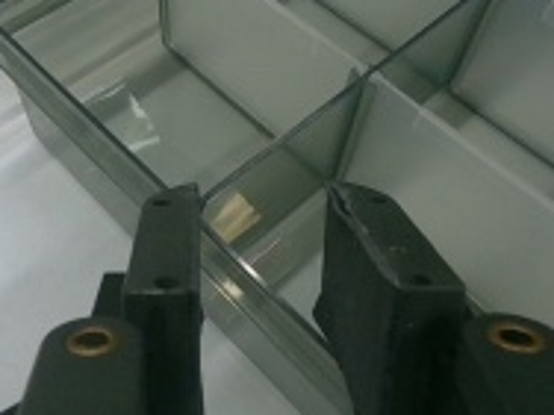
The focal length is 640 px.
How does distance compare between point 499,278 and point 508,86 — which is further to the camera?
point 508,86

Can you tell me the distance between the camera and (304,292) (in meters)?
0.145

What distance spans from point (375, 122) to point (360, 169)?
1.6 centimetres

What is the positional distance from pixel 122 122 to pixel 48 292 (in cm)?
5.0

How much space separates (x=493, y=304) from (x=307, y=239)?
0.042m

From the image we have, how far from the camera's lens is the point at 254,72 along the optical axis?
0.155 meters

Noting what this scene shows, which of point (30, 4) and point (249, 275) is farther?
point (30, 4)

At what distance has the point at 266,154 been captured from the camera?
0.383ft

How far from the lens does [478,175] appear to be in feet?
0.403

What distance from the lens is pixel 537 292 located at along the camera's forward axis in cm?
13.1

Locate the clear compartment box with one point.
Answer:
(502, 63)

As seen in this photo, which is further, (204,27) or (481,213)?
(204,27)

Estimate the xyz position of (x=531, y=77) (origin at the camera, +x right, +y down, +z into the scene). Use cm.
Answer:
(6.1, -3.2, 16.1)

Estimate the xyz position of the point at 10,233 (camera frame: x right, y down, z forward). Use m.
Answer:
(-0.063, 0.006, 0.146)

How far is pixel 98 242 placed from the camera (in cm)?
14.7

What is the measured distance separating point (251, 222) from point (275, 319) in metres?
0.044

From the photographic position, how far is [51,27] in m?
0.141

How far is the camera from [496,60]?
0.164 metres
